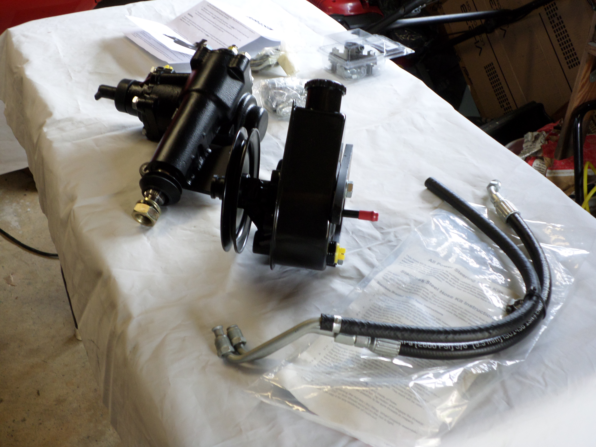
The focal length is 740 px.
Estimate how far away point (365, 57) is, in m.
1.51
